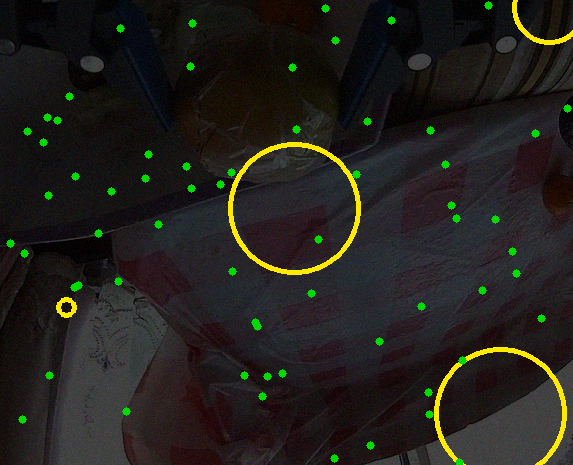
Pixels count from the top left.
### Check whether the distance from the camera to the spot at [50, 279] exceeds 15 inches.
Yes.

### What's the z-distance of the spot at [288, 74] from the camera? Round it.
4 inches.

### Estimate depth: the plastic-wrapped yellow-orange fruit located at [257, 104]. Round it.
4 inches.

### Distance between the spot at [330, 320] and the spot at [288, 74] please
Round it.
11 inches.

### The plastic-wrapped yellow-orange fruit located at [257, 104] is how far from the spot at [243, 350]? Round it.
12 inches.

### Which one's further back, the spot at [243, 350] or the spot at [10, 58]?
The spot at [243, 350].

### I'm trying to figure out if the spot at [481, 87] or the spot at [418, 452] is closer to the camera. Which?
The spot at [481, 87].

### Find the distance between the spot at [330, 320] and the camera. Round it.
13 inches.

